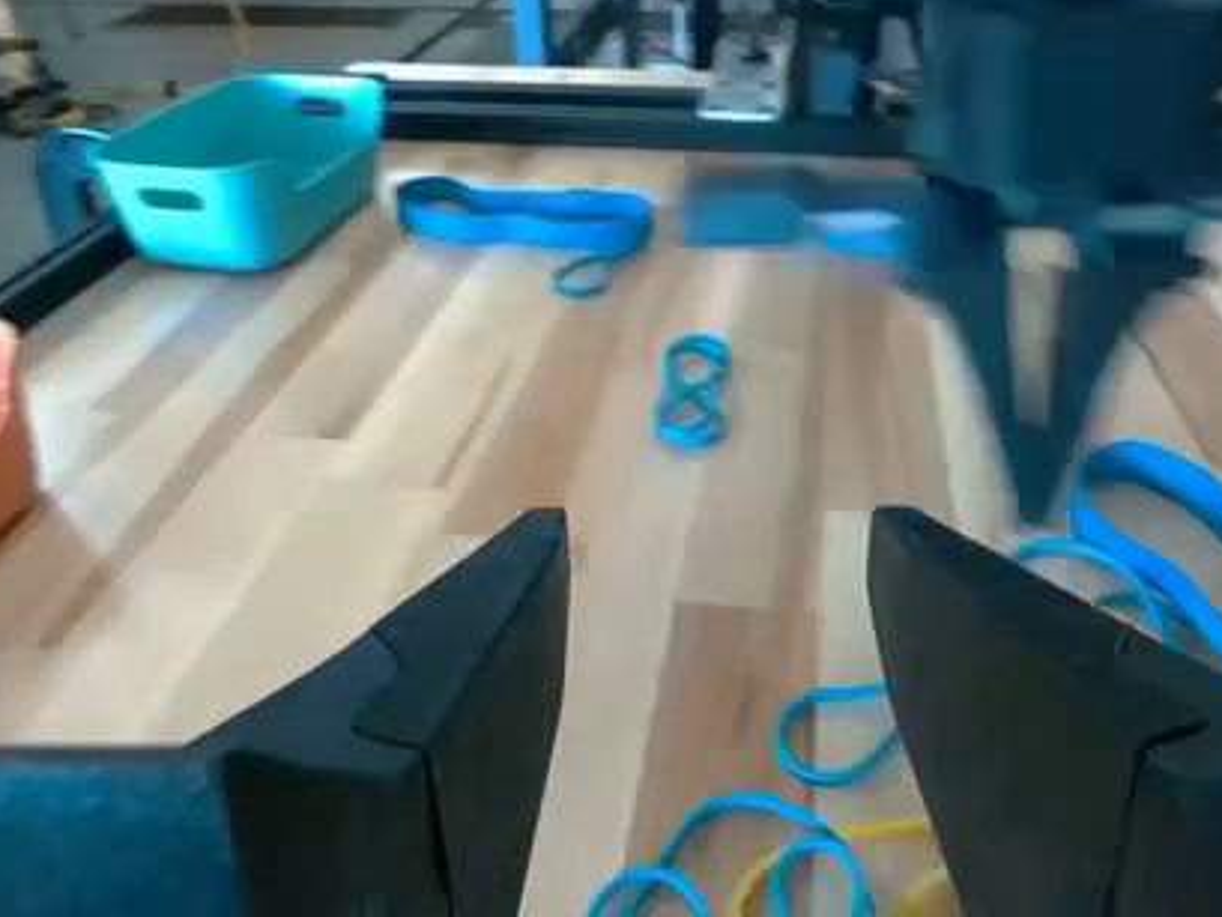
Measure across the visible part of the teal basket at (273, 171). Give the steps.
True size ~ 14.0 cm
Opposite edges: (100, 173), (374, 173)
Size in pixels = 374 - 100 = 274 px
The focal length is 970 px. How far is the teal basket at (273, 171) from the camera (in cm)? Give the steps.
Depth = focal length * true size / size in pixels = 970 * 14.0 / 274 = 49.6 cm
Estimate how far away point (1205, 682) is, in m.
0.067
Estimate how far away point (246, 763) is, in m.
0.035
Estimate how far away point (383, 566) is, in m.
0.310
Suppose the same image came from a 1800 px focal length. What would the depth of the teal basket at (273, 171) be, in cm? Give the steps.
Depth = focal length * true size / size in pixels = 1800 * 14.0 / 274 = 92.0 cm
